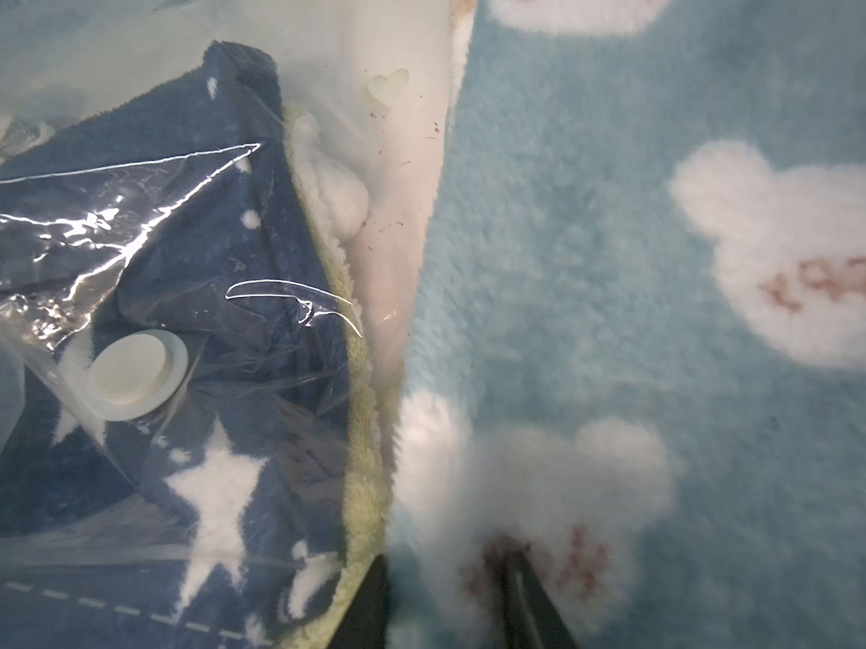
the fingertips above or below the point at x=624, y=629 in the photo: Above.
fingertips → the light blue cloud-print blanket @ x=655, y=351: 7.3 cm.
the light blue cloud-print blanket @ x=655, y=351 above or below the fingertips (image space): Above.
